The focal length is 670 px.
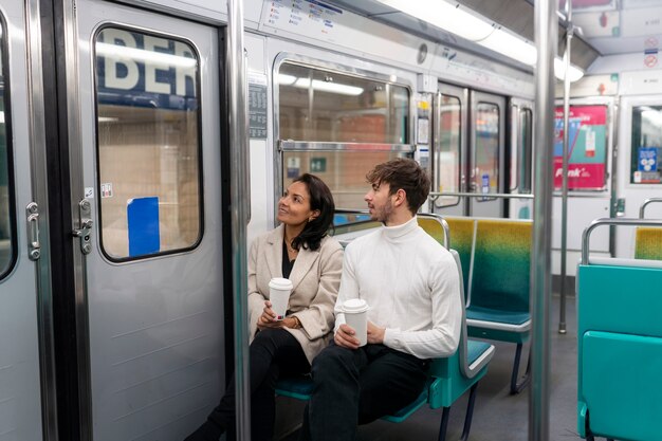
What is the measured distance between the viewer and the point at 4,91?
2.43 meters

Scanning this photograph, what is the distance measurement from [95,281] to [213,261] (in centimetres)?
70

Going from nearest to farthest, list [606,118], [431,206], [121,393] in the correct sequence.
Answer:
[121,393] < [431,206] < [606,118]

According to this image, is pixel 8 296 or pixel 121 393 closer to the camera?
pixel 8 296

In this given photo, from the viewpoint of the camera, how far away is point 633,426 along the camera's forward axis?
258 cm

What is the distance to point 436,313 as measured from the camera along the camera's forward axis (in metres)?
2.79

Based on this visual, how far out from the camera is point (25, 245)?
8.29ft

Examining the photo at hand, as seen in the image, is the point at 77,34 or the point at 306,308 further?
the point at 306,308

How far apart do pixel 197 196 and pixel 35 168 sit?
0.87 m

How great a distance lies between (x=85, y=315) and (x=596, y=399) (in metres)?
2.09

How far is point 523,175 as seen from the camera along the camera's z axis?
7.85 meters

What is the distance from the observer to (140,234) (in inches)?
118

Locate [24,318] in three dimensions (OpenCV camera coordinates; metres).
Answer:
(-1.16, 0.37, 2.54)

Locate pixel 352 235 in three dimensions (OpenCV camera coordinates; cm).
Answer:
(14, 10, 441)

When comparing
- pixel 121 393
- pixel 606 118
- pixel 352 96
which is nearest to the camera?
pixel 121 393

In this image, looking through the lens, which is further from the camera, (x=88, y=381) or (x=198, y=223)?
(x=198, y=223)

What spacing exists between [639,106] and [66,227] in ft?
21.7

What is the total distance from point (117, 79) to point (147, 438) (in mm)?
1625

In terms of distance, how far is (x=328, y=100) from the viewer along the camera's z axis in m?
4.44

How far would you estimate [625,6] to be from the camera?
5.21m

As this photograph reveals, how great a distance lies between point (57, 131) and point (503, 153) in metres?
5.53

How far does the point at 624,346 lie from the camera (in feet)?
8.39

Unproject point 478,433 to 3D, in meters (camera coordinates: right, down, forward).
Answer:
(0.82, 1.18, 3.72)
